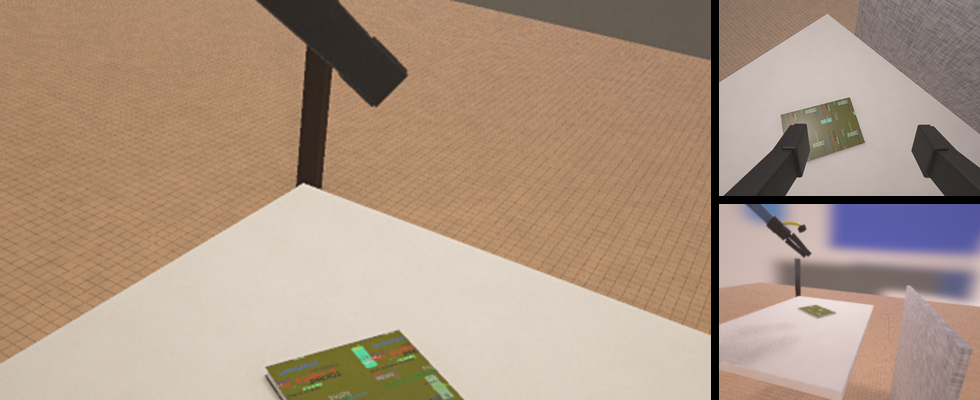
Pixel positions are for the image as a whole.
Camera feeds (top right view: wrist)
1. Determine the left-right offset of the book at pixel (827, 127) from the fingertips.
Just about 6.3 cm left.
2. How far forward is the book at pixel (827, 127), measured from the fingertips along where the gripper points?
I'd say 24.6 cm.
